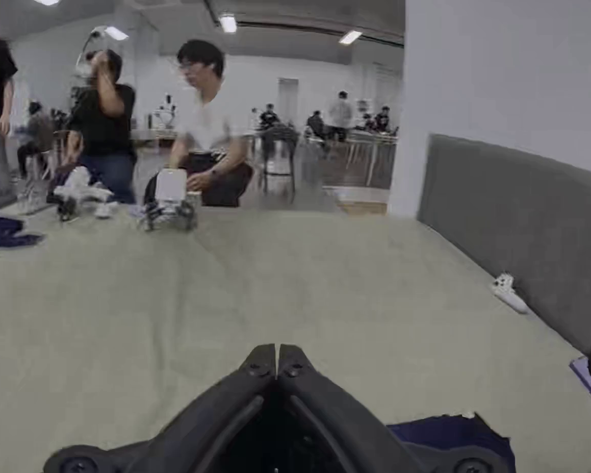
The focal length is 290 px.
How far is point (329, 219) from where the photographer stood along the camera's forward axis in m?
1.106

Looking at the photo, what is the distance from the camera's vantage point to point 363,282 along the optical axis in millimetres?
681

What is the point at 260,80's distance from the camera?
296.93 inches

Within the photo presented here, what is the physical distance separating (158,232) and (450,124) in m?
1.206

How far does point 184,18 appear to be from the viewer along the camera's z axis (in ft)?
21.007

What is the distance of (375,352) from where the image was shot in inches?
18.49

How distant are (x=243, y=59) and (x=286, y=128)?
5847mm

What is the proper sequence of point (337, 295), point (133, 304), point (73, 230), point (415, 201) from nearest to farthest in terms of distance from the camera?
point (133, 304) → point (337, 295) → point (73, 230) → point (415, 201)

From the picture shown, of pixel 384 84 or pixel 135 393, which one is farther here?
pixel 384 84

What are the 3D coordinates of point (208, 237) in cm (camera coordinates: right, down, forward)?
(-26.0, 0.4, 84.3)

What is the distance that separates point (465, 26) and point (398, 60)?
8699 mm

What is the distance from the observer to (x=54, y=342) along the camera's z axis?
0.365 metres

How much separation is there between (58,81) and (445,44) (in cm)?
1015.6

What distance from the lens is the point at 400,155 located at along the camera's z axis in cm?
154.6

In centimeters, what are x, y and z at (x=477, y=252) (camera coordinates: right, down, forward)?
(60.1, 5.6, 84.0)

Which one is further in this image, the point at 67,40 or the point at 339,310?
the point at 67,40

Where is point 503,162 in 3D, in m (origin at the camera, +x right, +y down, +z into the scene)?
(0.630, -0.217, 0.713)

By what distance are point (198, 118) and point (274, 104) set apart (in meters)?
7.234

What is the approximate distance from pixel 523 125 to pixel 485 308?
56.4cm

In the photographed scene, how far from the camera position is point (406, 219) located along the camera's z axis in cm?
119.5

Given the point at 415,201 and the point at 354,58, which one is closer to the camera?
the point at 415,201

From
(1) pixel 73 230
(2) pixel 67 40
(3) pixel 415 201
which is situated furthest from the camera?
(2) pixel 67 40

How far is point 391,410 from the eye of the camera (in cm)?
35.7
